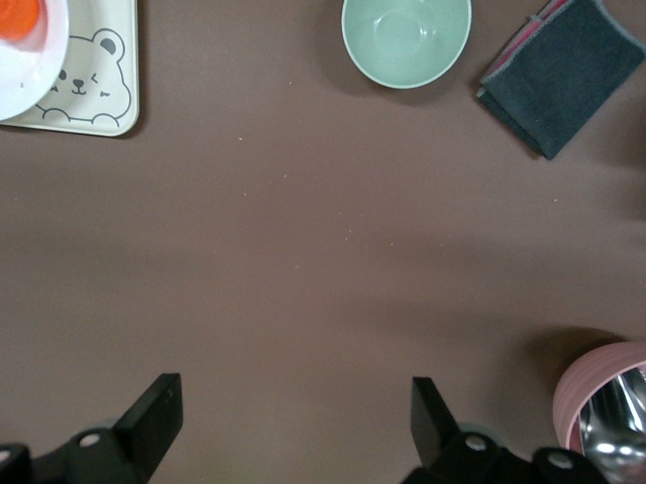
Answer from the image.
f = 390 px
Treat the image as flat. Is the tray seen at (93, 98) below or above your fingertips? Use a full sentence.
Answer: The tray seen at (93, 98) appears above the fingertips in the image.
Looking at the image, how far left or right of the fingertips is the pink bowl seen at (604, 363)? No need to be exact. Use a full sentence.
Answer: The lateral move that lines the hand up with the pink bowl seen at (604, 363) is 32 centimeters to the right.
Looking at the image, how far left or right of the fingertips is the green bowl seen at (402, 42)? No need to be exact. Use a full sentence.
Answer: The lateral move that lines the hand up with the green bowl seen at (402, 42) is 10 centimeters to the right.
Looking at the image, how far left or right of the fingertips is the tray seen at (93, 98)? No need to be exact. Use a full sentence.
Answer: The lateral move that lines the hand up with the tray seen at (93, 98) is 25 centimeters to the left.
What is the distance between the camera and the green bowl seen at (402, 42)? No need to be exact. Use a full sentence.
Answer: Looking through the camera, the green bowl seen at (402, 42) is about 41 centimeters away.
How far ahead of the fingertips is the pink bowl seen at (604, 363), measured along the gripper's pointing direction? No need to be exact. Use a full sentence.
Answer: For the fingertips to be even with the pink bowl seen at (604, 363), the arm must advance 25 centimeters.
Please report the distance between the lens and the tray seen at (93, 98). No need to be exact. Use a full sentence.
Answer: Relative to the camera, the tray seen at (93, 98) sits at a depth of 44 centimeters.
